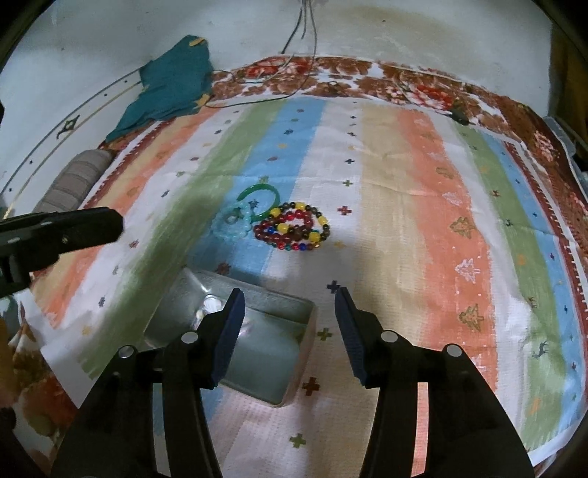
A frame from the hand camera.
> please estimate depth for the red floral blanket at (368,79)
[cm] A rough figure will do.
around 63 cm
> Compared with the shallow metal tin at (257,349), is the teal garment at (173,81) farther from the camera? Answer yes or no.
yes
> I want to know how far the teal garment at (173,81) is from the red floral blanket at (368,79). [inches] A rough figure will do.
around 30 in
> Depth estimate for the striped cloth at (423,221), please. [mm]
around 290 mm
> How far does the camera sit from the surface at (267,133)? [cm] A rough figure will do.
around 48 cm
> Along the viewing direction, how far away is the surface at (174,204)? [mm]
around 363 mm
